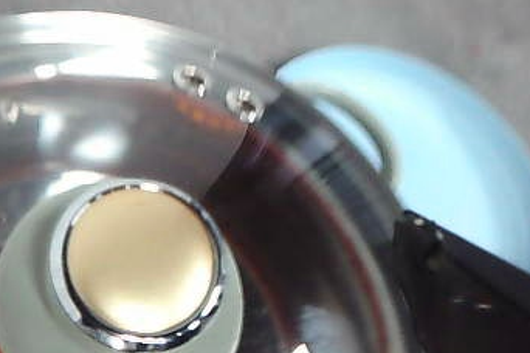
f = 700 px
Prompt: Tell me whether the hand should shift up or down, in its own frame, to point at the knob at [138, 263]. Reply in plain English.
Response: In the gripper's own frame, pointing straight at the knob at [138, 263] requires the gripper to move down.

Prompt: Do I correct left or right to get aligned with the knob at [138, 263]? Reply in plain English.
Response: Compared with the jaws, the knob at [138, 263] is off to the left.

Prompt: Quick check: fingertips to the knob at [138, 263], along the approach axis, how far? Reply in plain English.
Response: In the pointing direction, the distance still to close between the jaws and the knob at [138, 263] is 3.8 cm.

